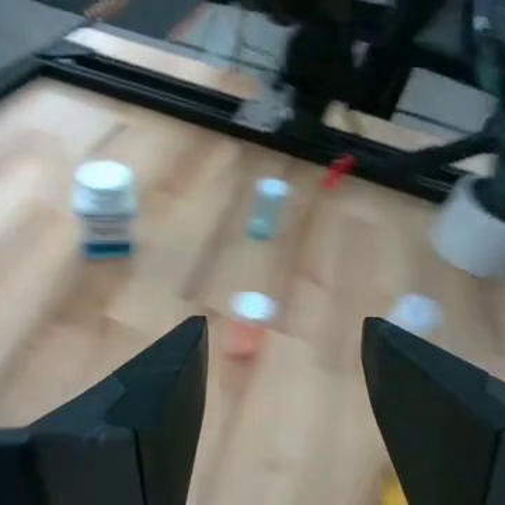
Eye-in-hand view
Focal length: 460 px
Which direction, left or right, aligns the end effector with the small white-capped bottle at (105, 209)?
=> Easy: left.
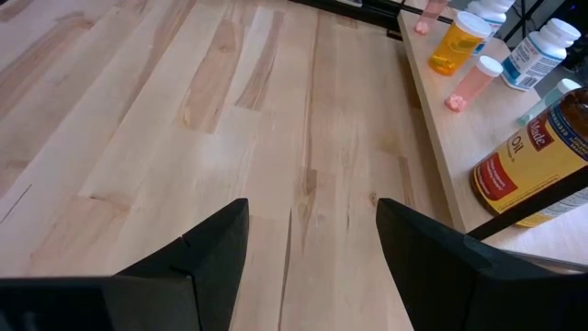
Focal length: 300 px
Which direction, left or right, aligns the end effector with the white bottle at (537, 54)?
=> Easy: right.
